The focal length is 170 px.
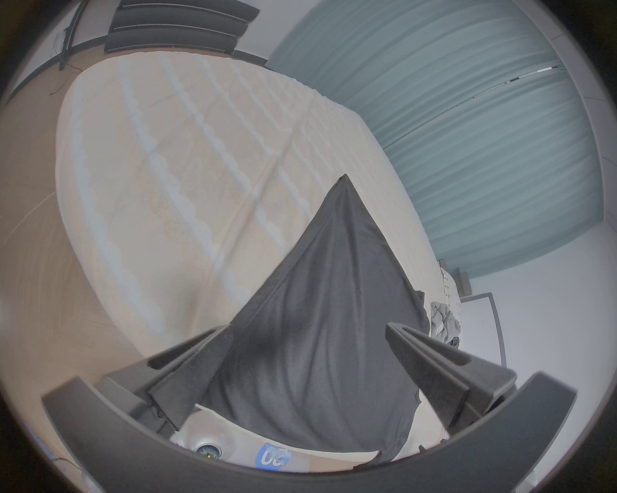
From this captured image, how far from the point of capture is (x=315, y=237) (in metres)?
0.24

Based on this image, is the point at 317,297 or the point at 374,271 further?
the point at 374,271

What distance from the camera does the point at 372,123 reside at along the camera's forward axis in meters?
1.21

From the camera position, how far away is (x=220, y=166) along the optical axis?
168 mm

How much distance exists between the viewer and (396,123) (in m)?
1.11

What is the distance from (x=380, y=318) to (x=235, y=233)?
296mm

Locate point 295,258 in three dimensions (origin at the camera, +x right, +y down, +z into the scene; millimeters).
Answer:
(-16, 15, 202)

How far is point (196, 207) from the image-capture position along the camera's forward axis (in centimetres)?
14.0

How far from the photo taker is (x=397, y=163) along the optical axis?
50.40 inches

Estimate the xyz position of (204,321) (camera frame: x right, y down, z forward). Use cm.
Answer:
(-8.6, 6.2, 11.8)

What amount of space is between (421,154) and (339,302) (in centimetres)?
155.4

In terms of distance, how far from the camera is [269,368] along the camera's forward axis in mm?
136

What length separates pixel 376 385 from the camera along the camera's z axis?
231mm

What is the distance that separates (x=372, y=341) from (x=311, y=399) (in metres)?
0.16

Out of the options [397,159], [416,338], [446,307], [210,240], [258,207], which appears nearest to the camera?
[416,338]

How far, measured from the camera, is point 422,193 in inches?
51.17

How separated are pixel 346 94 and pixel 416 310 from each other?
1.75 m

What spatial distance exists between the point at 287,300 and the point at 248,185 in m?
0.14

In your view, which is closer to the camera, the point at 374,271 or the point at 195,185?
the point at 195,185

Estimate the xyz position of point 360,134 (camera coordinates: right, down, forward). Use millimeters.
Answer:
(277, -592, 755)

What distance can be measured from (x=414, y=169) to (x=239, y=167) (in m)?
1.57

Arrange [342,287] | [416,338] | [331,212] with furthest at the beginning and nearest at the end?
[331,212] > [342,287] > [416,338]

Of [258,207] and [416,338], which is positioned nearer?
[416,338]
